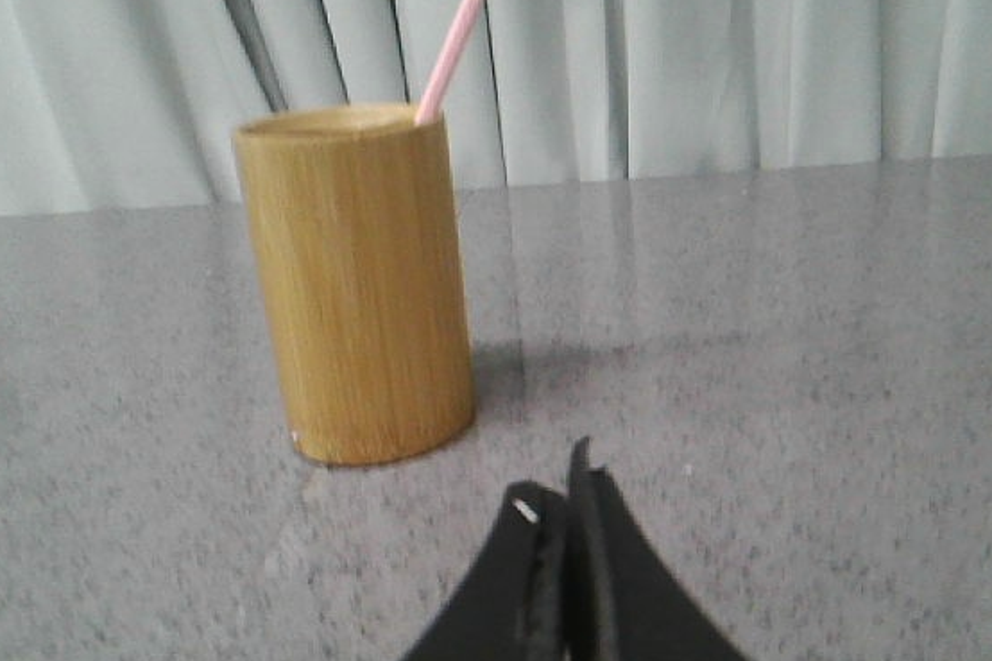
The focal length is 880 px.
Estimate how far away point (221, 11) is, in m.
0.720
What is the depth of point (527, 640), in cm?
7.7
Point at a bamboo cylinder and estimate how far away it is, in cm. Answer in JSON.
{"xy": [350, 208], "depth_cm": 31.8}
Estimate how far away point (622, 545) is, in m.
0.093
